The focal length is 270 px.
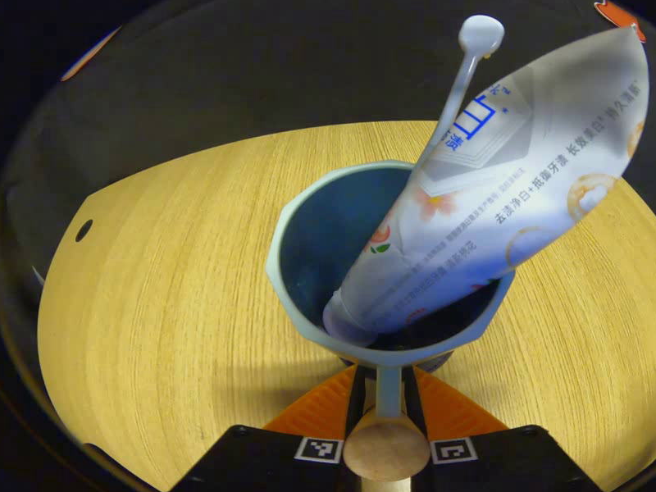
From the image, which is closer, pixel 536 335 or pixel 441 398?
pixel 441 398

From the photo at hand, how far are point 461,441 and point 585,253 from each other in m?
0.25

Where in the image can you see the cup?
[319,236]

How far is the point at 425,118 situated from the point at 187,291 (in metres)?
0.39

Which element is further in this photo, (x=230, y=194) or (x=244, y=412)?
(x=230, y=194)

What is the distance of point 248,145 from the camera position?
1.159 feet

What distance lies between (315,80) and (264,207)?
0.19m

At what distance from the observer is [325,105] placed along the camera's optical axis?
31.0cm

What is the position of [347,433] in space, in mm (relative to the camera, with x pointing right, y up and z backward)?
(2, -75, -71)

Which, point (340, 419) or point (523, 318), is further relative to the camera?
point (523, 318)

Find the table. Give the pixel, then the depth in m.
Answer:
[171, 285], 0.235 m

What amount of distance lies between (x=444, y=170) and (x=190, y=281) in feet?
0.81

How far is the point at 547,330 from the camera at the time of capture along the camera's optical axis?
144 mm

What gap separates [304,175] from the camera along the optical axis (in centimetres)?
29.3

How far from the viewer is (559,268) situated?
169 mm

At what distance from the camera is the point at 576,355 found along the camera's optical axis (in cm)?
12.3

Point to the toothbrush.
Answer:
(466, 64)

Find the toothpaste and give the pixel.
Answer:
(507, 195)

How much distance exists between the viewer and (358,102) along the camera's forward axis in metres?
0.31

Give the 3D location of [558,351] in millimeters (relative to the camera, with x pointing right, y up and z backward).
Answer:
(178, -96, -131)

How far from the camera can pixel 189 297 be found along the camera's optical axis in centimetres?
22.5
